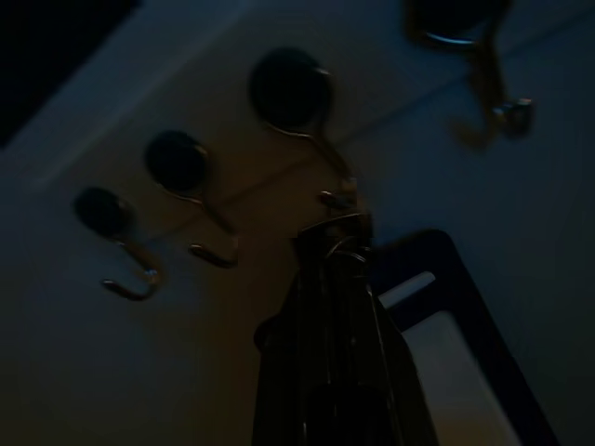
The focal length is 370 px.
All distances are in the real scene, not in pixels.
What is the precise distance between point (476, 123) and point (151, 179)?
0.096m

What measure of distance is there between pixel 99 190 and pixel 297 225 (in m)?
0.070

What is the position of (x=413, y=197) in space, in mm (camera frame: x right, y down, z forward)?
(33, -7, 106)

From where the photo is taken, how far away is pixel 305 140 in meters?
0.101

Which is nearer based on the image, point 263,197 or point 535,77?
point 535,77

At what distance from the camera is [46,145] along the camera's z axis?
4.87 inches

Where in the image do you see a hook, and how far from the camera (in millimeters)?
(321, 150), 102 millimeters

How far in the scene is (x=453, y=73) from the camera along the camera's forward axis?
0.085 metres

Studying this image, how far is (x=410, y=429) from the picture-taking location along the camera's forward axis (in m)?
0.060

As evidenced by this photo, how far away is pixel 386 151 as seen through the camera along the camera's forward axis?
0.100m

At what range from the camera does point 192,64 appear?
0.320 feet

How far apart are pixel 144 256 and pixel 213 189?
4.5 cm

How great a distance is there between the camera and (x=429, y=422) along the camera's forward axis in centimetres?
6.3

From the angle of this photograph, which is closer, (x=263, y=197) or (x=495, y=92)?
(x=495, y=92)

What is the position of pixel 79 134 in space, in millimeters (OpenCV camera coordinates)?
(-70, -29, 118)

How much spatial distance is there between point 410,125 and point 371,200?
0.077ft

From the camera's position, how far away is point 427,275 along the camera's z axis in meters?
0.108
